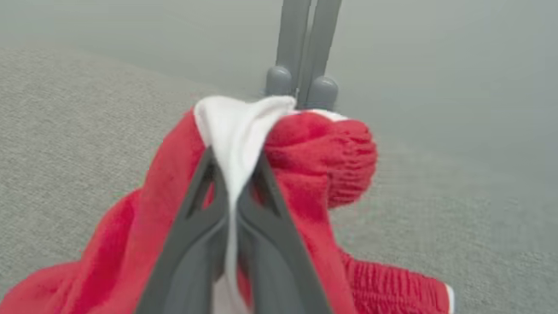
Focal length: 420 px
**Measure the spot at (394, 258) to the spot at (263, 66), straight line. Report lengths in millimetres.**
Approximately 460 mm.

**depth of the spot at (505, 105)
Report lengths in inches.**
22.8 in, roughly.

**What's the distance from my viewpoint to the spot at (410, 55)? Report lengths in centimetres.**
57.6 cm, roughly.

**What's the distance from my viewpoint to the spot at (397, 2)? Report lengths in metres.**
Somewhere near 0.539 m.

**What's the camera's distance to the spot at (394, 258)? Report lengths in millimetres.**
Looks like 250 mm.

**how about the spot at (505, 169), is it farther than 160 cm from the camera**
no

